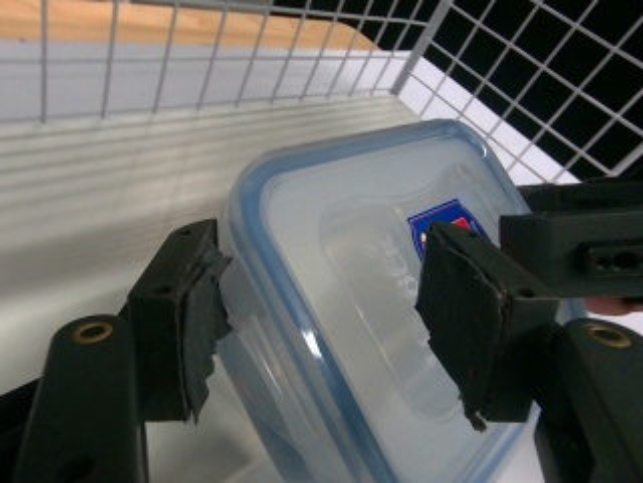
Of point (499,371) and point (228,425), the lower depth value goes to point (499,371).
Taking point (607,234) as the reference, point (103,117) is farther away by 0.058 metres.
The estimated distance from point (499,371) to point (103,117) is 0.188 metres.
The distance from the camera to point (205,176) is 0.194 metres.
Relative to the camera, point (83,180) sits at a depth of 0.162 metres.
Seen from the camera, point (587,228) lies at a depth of 0.130 metres.
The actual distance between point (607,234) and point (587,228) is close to 0.007 metres.
